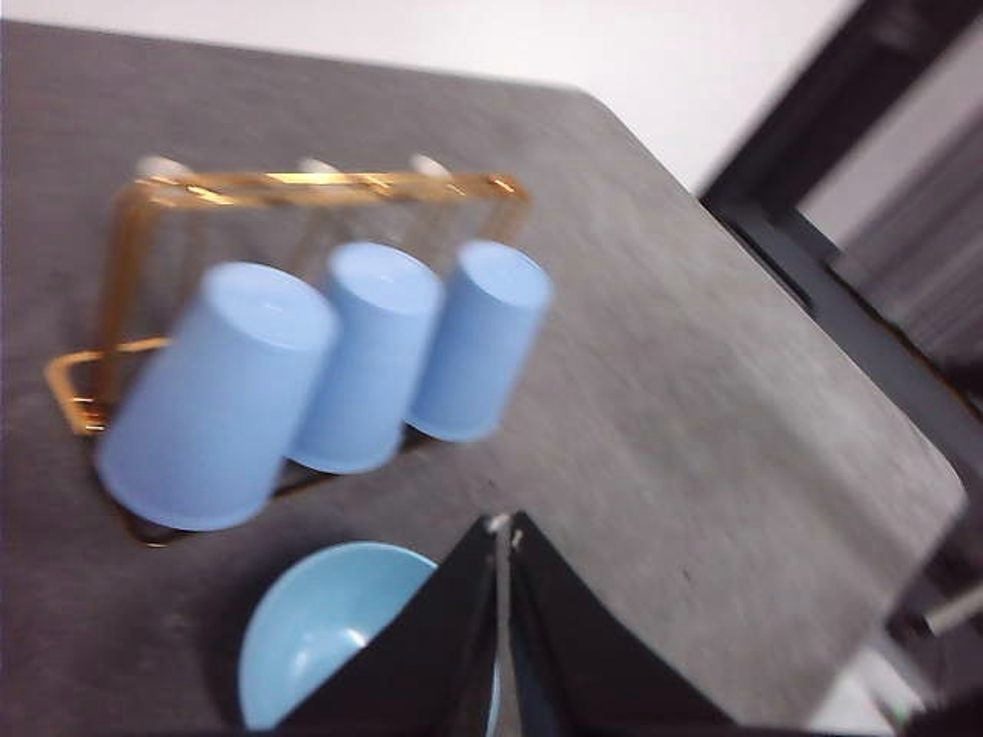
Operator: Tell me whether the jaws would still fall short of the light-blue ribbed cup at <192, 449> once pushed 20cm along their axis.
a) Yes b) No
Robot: b
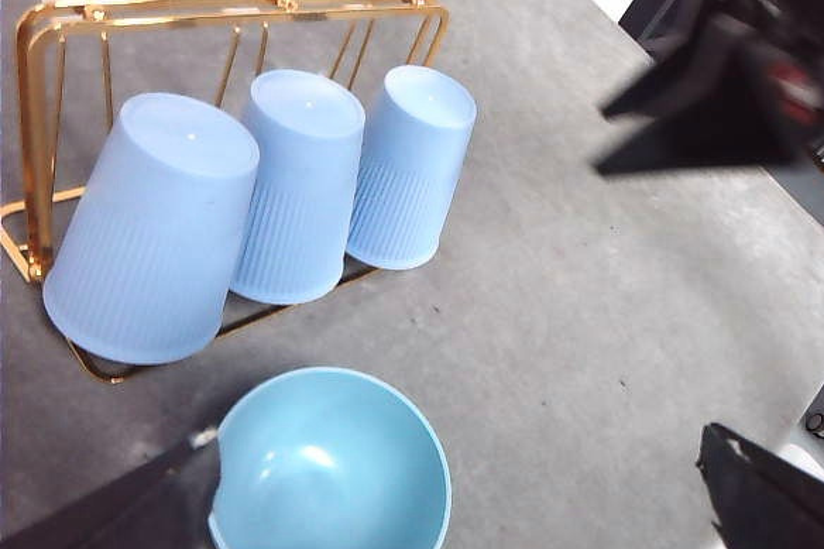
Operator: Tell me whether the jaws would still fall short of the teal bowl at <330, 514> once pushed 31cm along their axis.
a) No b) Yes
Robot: a
